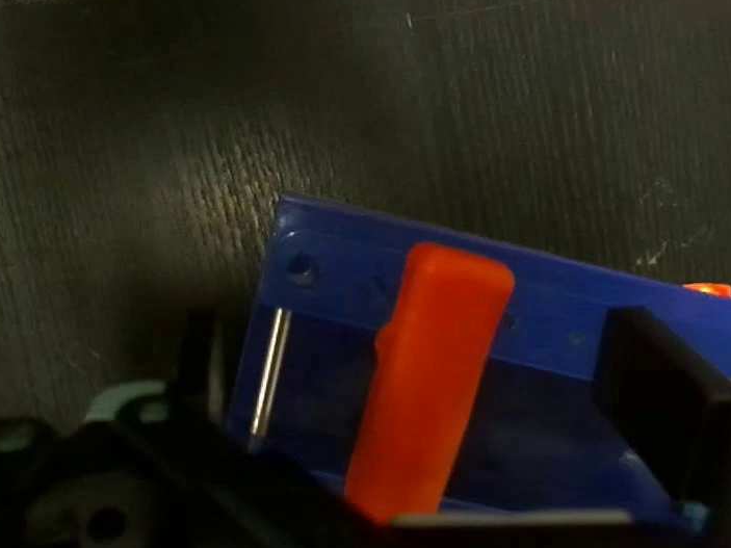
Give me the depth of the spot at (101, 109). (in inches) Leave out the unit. 12.5
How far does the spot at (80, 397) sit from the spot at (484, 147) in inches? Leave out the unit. 8.1
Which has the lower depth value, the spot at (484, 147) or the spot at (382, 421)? spot at (382, 421)
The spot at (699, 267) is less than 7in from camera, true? no
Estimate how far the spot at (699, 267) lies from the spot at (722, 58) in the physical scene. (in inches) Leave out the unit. 3.6
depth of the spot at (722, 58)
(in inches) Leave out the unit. 14.1
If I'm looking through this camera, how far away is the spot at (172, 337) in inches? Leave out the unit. 12.6
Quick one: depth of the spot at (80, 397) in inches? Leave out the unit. 12.4
